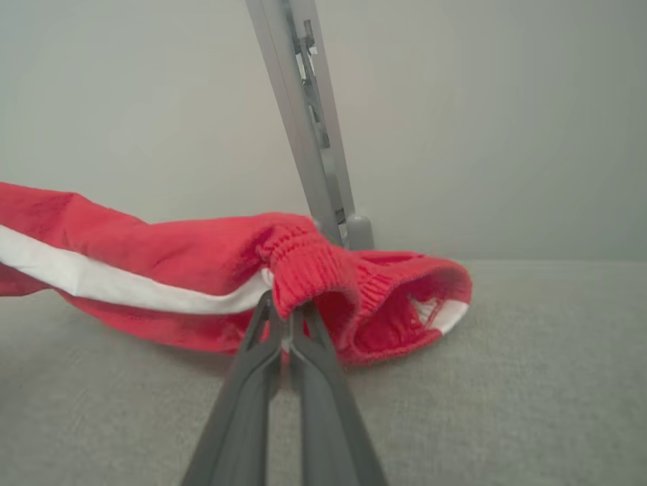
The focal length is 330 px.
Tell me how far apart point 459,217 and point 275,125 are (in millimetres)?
295

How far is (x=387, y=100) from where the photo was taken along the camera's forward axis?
438mm

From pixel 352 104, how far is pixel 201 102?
0.233 metres

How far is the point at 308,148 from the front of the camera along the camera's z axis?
0.502 meters

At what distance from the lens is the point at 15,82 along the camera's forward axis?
0.580 metres

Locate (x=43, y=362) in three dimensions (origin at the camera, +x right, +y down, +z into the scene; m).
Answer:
(-0.236, 0.100, 0.243)

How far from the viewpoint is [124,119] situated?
56.9 cm

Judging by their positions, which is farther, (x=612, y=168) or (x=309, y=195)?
(x=309, y=195)

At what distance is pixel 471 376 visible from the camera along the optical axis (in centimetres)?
15.8

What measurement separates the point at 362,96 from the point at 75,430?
1.475 ft

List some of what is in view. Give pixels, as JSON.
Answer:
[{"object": "garment", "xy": [120, 250]}]

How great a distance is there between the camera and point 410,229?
54.1cm

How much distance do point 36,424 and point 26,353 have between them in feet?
0.375

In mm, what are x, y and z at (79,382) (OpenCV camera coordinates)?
(-178, 101, 213)

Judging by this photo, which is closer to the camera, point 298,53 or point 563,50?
point 563,50

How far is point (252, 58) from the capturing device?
447 mm

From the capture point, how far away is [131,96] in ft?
1.766

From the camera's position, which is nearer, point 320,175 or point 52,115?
point 320,175
